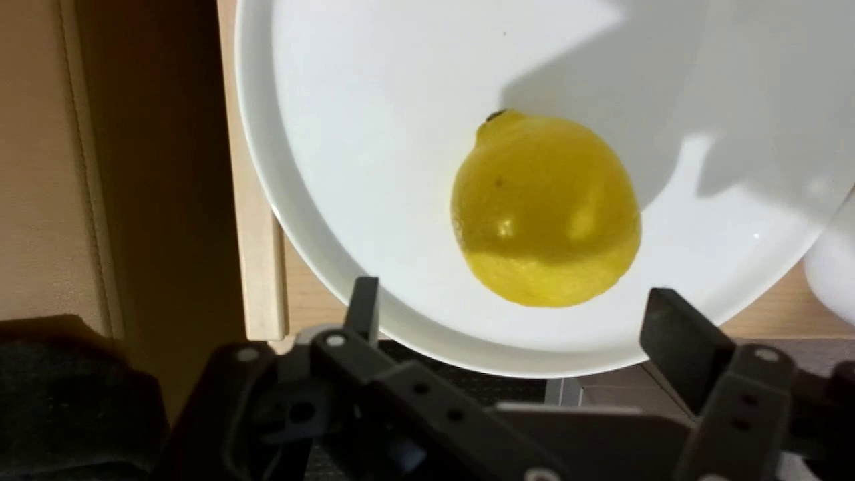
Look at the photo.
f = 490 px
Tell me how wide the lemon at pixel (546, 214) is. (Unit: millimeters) 65 millimeters
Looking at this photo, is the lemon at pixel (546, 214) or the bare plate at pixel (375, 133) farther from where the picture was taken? the bare plate
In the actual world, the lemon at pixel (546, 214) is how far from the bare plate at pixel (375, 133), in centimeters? 8.3 centimeters
